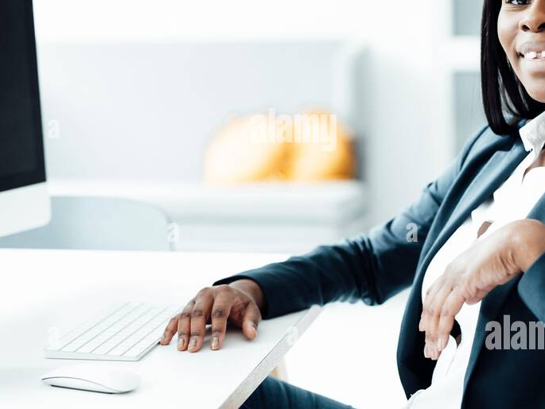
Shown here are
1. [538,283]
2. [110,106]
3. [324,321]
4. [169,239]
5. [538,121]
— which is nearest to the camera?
[538,283]

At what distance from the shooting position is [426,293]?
1.24 metres

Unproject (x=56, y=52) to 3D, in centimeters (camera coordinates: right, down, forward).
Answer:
(-112, -79, 498)

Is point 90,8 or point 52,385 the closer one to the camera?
point 52,385

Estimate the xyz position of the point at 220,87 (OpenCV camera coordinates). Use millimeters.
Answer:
(-262, -595, 4843)

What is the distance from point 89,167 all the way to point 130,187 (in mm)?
484

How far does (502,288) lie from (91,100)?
4.07 metres

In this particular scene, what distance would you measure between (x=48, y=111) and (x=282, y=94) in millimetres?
1258

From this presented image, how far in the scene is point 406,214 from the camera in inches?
64.3

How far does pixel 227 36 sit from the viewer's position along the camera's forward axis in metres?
4.84

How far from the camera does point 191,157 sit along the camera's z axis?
493cm

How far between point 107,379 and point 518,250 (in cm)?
48

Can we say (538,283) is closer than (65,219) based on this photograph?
Yes

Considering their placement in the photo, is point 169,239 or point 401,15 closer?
point 169,239

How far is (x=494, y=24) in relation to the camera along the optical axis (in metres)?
1.47

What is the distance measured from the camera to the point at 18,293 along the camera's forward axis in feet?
5.11

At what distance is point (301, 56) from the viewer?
15.5 ft

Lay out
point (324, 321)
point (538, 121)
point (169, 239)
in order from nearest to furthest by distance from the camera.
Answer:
point (538, 121) → point (169, 239) → point (324, 321)

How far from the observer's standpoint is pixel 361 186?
4.64 m

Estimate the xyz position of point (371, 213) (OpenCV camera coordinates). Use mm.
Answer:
(497, 45, 4781)

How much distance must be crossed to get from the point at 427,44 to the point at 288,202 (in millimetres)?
1081

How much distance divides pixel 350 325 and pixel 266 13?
172 cm

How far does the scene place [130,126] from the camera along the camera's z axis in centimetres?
499
